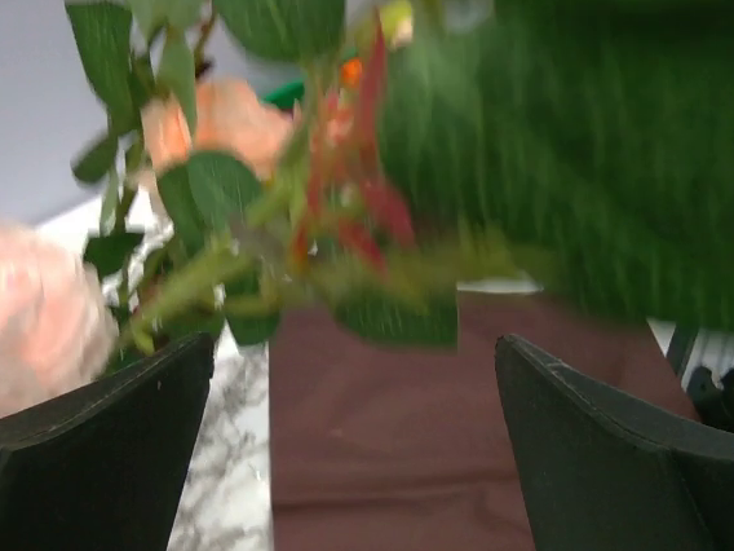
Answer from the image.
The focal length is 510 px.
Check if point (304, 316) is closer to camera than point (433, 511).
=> No.
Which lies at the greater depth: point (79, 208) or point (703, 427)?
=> Measured from the camera, the farther of point (79, 208) and point (703, 427) is point (79, 208).
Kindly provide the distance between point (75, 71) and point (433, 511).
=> Point (433, 511) lies at a distance from point (75, 71) of about 23.0in.
